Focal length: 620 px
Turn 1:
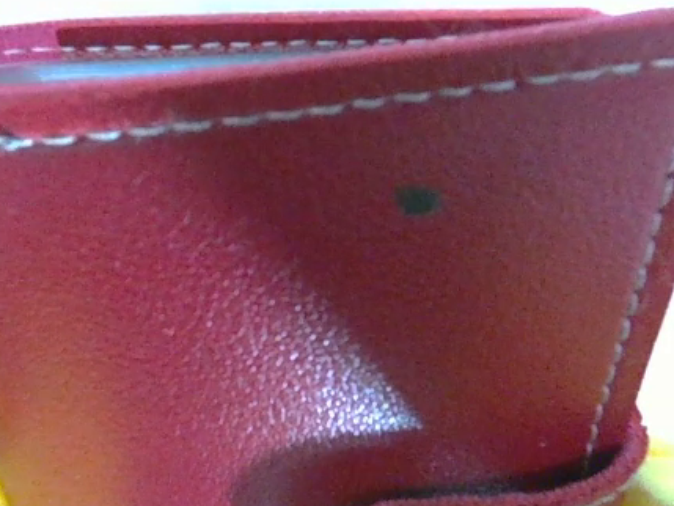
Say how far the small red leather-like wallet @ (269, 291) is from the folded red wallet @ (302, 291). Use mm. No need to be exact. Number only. 3
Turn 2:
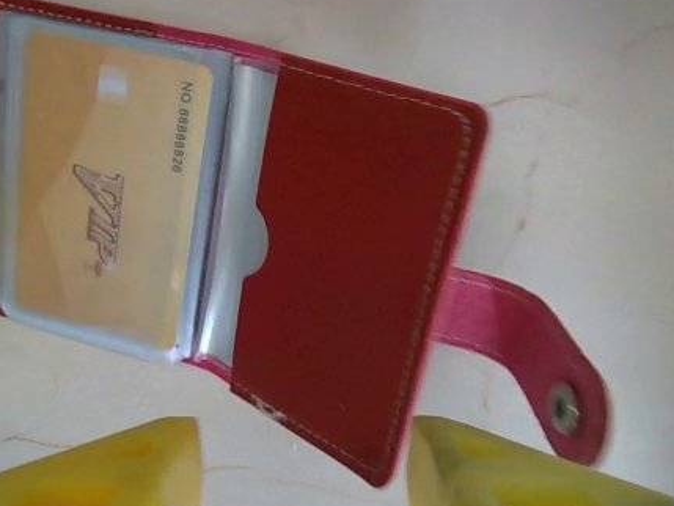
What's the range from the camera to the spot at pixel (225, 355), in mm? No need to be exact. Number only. 191
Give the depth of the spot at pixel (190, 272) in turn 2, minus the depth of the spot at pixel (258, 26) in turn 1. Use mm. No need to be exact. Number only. 111
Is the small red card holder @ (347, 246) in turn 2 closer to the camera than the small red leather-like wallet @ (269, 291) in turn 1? Nope.
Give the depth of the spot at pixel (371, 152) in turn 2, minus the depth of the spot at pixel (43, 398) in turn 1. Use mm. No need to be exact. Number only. 96
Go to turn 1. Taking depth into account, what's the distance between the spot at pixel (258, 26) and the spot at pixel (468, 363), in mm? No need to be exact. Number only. 44
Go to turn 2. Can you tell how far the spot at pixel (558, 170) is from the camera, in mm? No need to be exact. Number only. 167
